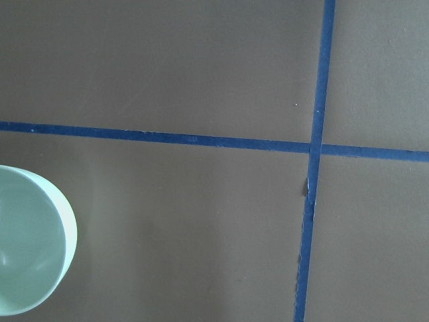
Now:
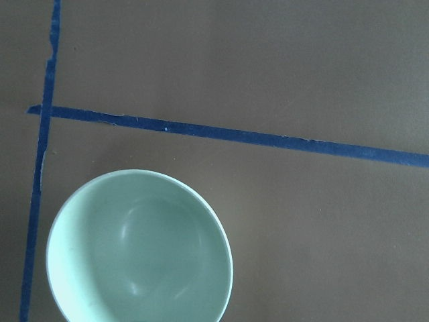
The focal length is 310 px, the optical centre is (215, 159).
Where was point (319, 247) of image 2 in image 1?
[161, 217]
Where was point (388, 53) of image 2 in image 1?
[200, 58]
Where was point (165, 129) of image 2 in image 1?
[31, 130]
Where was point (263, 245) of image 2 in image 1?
[118, 220]
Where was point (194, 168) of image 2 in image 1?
[57, 161]
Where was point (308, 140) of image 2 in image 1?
[145, 132]
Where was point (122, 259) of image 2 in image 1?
out of view
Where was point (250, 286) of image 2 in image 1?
[111, 255]
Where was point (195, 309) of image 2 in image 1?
[55, 274]
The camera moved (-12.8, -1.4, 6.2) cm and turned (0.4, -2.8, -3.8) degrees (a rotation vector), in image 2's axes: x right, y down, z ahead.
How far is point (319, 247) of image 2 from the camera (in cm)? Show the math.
Match in image 1: (161, 217)
Lens distortion: small
With the camera's turn undone = (161, 217) rotated by (-0.4, 2.8, 3.8) degrees = (173, 216)
Shift in x = 173 − 319 = -146 px
Pixels from centre = 173 − 215 = -42 px
Depth = (focal length × move right − pixels from centre × move ahead) / shift = (310 × (-12.8) − (-42) × 6.2) / (-146) = (-3968 − (-260.4)) / (-146) = -3707.6 / (-146) = 25.4 cm
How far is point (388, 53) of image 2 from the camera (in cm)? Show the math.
Match in image 1: (200, 58)
Lens distortion: small
With the camera's turn undone = (200, 58) rotated by (-0.4, 2.8, 3.8) degrees = (222, 60)
Shift in x = 222 − 388 = -166 px
Pixels from centre = 222 − 215 = 7 px
Depth = (focal length × move right − pixels from centre × move ahead) / shift = (310 × (-12.8) − 7 × 6.2) / (-166) = (-3968 − 43.4) / (-166) = -4011.4 / (-166) = 24.2 cm
